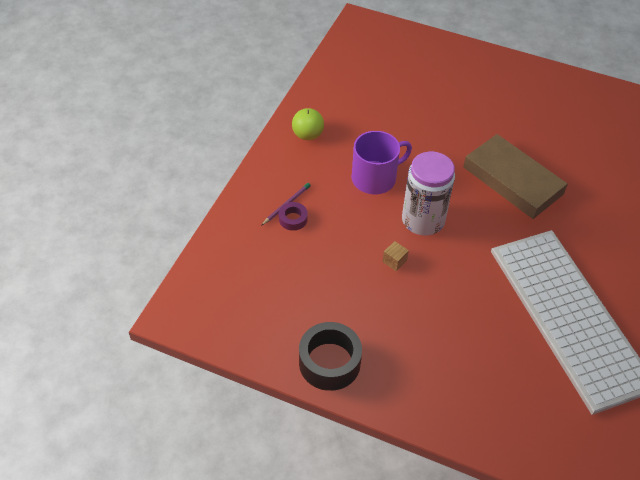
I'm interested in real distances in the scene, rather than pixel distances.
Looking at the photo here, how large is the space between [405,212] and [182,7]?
1.781m

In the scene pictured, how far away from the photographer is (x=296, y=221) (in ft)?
5.273

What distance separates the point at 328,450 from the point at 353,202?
68.5cm

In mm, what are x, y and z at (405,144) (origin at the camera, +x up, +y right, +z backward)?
(188, 168, -1662)

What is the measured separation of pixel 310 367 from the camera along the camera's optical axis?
138.3 cm

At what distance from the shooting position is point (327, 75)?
189.0cm

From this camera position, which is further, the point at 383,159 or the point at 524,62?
the point at 524,62

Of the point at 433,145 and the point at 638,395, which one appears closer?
the point at 638,395

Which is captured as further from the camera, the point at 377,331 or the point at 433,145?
the point at 433,145

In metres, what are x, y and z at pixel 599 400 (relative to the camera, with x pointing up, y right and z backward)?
(-0.265, 0.461, -1.391)

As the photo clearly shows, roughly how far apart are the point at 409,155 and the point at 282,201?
273 millimetres

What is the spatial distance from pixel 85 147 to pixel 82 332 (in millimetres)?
676

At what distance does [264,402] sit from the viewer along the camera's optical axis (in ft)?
6.889

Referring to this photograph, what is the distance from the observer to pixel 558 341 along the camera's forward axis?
1.458 meters

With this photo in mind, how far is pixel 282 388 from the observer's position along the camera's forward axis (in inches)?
55.58

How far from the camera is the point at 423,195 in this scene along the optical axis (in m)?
1.522

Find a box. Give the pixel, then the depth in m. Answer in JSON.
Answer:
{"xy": [515, 176], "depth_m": 1.669}

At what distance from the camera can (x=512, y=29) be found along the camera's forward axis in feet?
9.881
